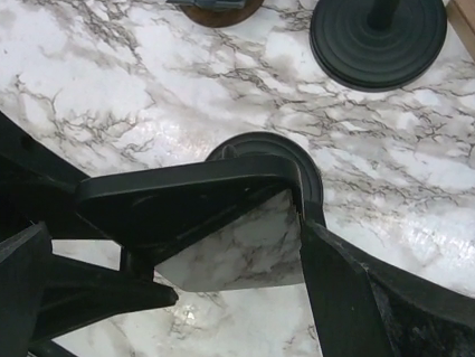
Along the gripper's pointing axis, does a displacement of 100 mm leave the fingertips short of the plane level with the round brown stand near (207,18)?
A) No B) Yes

B

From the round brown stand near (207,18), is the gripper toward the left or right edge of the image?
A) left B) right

A

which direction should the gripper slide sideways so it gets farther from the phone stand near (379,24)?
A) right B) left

B

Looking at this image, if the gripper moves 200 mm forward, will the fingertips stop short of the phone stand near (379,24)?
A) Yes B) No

A

